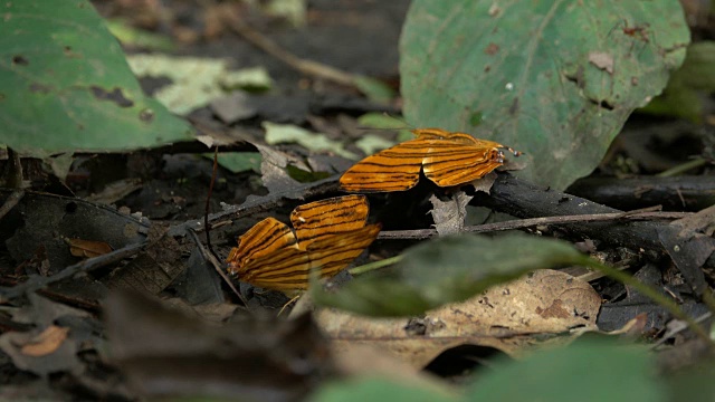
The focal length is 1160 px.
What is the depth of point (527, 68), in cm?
20.9
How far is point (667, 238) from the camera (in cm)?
16.5
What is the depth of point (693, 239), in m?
0.16
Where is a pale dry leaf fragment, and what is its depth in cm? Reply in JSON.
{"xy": [477, 321], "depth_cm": 15.7}
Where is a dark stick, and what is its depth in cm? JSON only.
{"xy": [539, 221], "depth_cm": 17.1}
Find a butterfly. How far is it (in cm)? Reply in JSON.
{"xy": [429, 160], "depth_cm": 18.1}
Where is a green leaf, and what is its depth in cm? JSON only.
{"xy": [448, 274], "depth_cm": 13.0}
